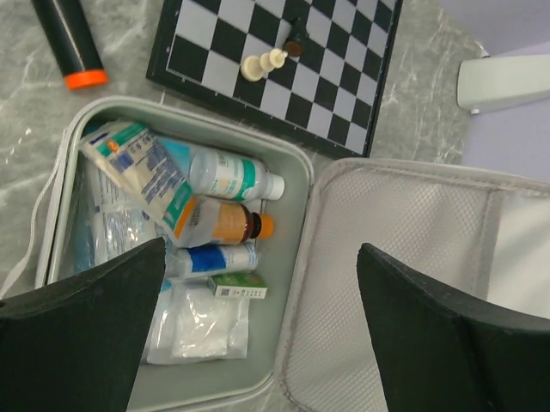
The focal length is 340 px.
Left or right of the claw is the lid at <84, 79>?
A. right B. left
B.
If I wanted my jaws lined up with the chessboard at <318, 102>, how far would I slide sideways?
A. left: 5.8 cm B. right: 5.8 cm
B.
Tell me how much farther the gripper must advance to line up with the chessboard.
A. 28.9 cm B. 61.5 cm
A.
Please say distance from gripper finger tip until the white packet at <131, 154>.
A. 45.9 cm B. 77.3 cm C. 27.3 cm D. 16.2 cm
D.
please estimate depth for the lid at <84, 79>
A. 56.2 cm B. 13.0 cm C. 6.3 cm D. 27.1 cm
D.
